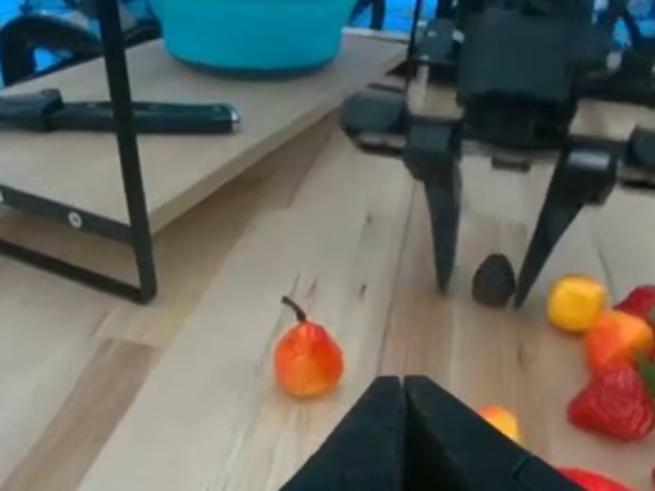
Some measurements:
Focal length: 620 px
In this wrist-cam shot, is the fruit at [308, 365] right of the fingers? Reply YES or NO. NO
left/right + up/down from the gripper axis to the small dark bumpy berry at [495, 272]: The alignment correction needed for the small dark bumpy berry at [495, 272] in gripper coordinates is 6.5 centimetres to the right and 4.7 centimetres down.
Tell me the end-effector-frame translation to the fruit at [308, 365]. In the gripper frame, the offset from the fingertips to the fruit at [308, 365] is 3.0 centimetres to the left, 6.3 centimetres down and 14.0 centimetres forward.
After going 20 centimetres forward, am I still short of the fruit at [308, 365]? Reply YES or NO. NO
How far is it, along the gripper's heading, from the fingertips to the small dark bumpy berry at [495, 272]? The small dark bumpy berry at [495, 272] is 22.1 centimetres ahead.
